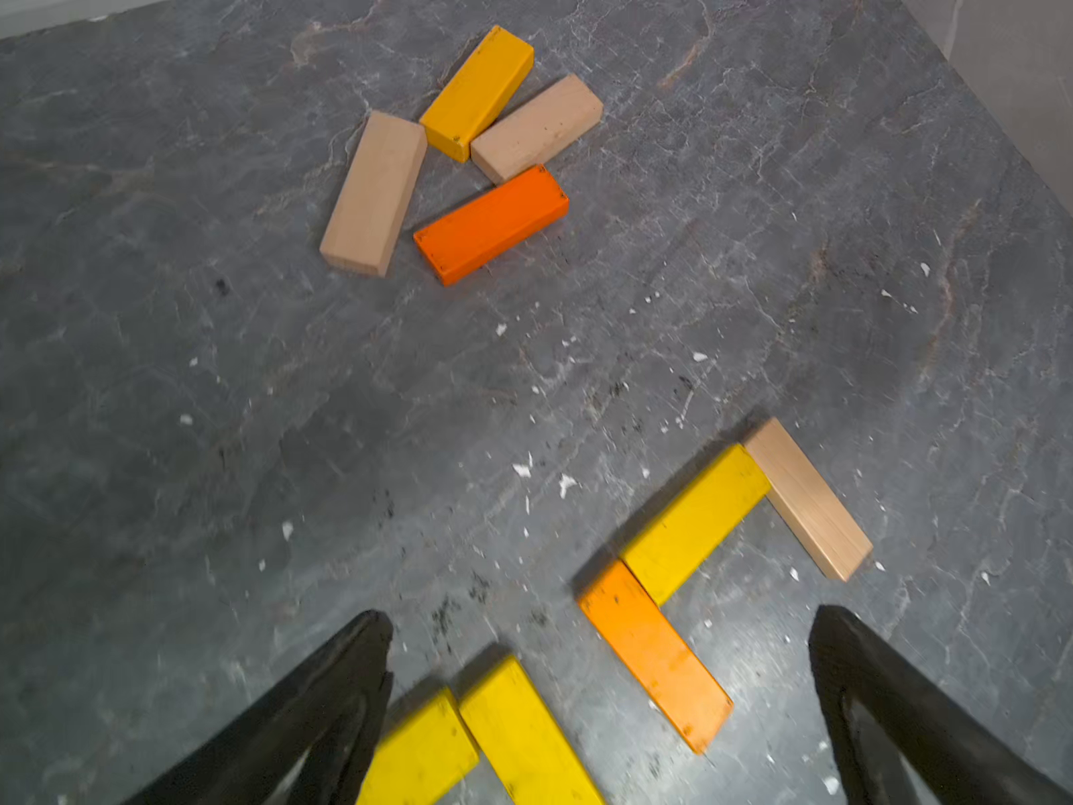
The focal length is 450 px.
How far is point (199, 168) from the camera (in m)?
0.24
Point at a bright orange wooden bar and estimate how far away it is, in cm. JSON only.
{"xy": [492, 224], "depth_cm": 26.0}
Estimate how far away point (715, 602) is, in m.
0.25
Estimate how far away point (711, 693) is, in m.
0.22
